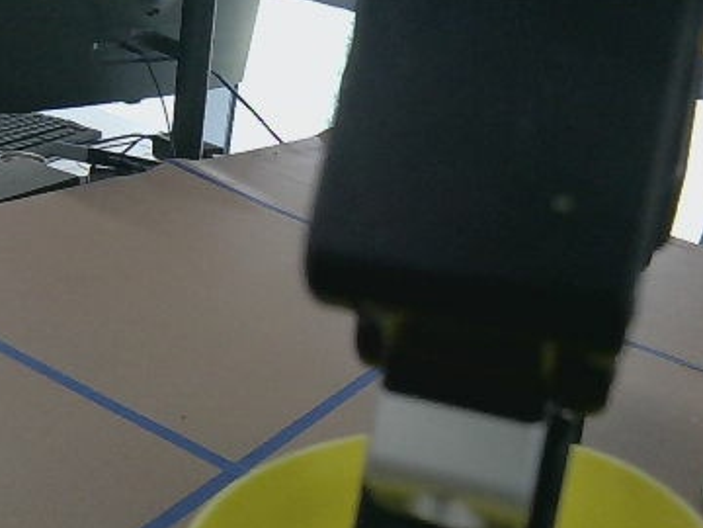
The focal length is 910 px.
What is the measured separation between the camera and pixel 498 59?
0.082m

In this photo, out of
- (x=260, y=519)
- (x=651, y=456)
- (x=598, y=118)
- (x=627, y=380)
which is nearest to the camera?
(x=598, y=118)

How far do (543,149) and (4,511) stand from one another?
1.458 ft

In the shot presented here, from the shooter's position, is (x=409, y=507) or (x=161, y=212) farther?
(x=161, y=212)

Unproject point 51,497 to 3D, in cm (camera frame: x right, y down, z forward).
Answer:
(-15.6, 12.2, 47.4)

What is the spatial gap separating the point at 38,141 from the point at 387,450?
4.138 ft

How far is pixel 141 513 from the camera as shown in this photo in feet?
1.556

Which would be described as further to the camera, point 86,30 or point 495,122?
point 86,30

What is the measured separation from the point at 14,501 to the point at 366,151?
44.2 cm

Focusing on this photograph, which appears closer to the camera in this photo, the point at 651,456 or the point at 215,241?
the point at 651,456

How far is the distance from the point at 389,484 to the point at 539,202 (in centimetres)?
3.5

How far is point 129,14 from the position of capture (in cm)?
108.5

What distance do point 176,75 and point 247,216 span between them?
29.1 cm

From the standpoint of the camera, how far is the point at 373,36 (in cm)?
8.5

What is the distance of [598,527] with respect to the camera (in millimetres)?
146

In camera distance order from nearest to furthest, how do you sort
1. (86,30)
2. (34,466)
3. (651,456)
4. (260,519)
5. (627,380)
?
(260,519) < (34,466) < (651,456) < (627,380) < (86,30)

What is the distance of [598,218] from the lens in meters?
0.079

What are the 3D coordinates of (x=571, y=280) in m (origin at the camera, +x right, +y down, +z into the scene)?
(0.019, 0.001, 0.079)

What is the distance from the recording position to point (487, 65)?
8.2 cm

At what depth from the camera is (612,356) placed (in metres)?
0.082

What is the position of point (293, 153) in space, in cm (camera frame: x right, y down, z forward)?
(-7.3, -14.1, 116.6)

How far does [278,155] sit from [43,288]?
49.5 cm

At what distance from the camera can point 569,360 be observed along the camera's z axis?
0.274 feet
